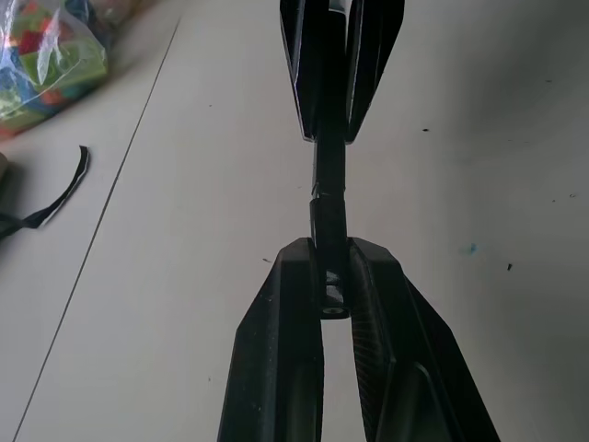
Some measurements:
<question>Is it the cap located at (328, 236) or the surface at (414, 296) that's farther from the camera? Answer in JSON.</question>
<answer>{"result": "cap located at (328, 236)"}</answer>
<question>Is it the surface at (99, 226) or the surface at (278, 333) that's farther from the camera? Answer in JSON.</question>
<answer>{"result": "surface at (99, 226)"}</answer>
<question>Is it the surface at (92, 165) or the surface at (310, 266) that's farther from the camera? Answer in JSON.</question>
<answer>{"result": "surface at (92, 165)"}</answer>
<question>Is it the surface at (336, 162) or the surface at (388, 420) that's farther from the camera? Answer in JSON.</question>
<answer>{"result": "surface at (336, 162)"}</answer>
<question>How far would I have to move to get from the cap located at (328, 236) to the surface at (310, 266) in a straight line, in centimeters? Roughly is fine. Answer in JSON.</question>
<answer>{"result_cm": 2}</answer>
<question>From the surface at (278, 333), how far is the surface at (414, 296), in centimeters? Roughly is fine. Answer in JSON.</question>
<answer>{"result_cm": 3}</answer>
